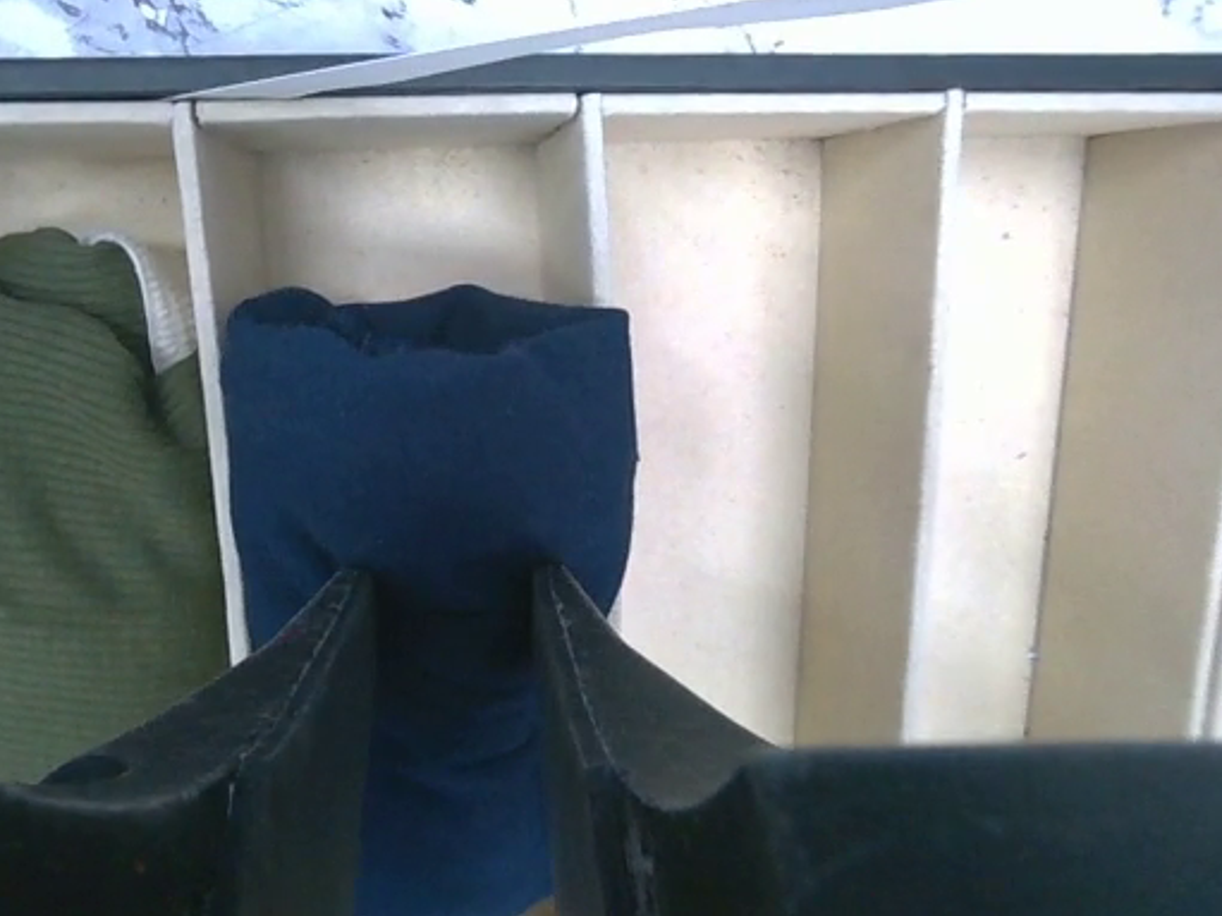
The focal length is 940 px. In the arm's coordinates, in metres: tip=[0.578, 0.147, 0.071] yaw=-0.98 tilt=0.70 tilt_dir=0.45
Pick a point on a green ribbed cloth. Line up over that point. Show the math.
Green ribbed cloth: at (27, 469)
Spot straight below the gripper: (456, 585)
Gap right in the picture ≈ -0.065 m
Gap up in the picture ≈ 0.020 m
Picture right, in the arm's axes = (cos(yaw), sin(yaw)) = (cos(-0.98), sin(-0.98)) = (0.557, -0.830)
Picture up, in the arm's axes = (-sin(yaw), cos(yaw)) = (0.830, 0.557)
Move = gap right × picture right + gap up × picture up = -0.065 × (0.557, -0.830) + 0.020 × (0.830, 0.557) = (-0.020, 0.065) m
New position = tip + move = (0.578, 0.147) + (-0.020, 0.065) = (0.558, 0.212) m
Length of the move = √((-0.020)² + 0.065²) = 0.068 m
Lined up already (within 0.02 m)? 0.068 ≥ 0.02, so no
